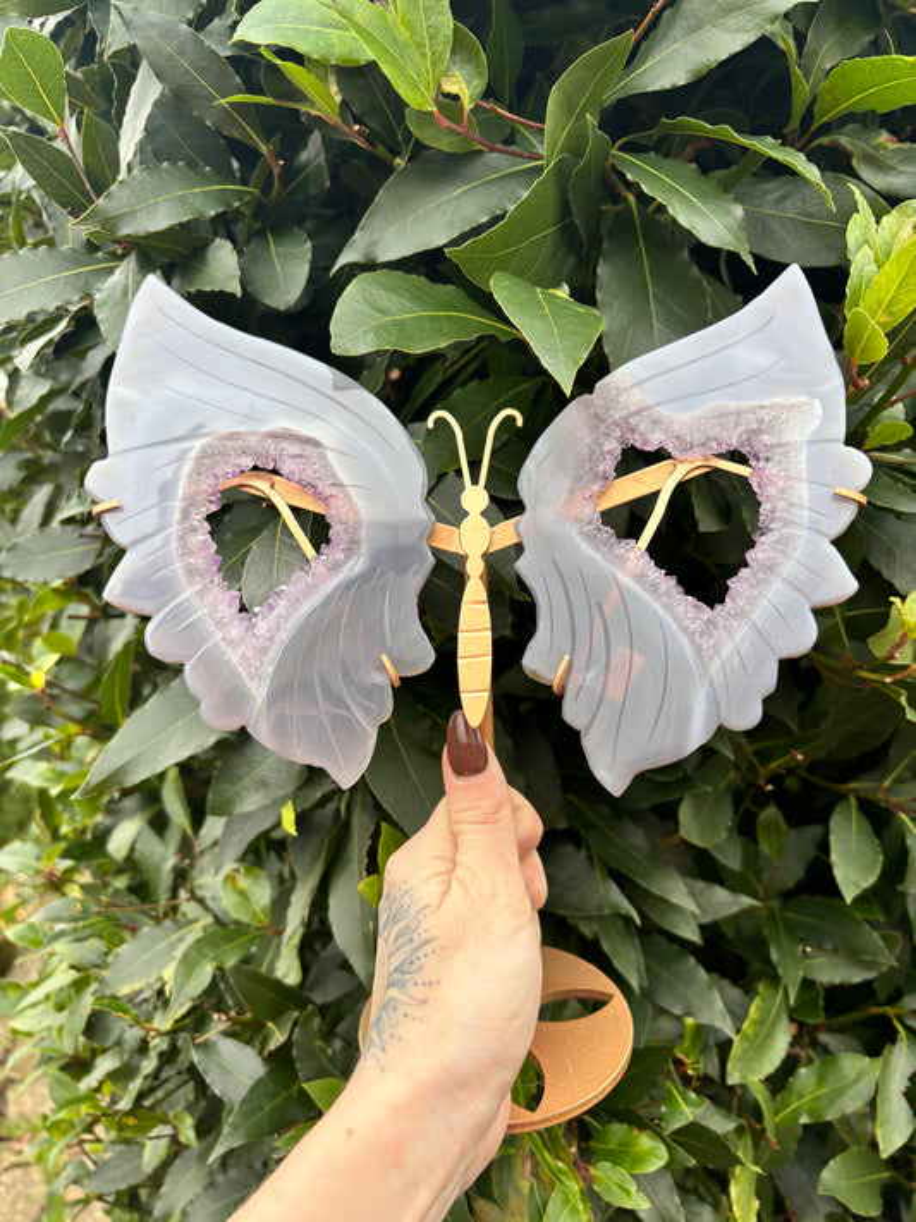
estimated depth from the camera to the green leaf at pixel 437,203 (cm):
48.5
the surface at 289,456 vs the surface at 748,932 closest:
surface at 289,456
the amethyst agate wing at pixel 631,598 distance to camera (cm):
45.5
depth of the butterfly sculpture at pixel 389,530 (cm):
45.2
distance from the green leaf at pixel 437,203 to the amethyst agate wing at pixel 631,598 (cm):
20.5
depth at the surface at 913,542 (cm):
51.8
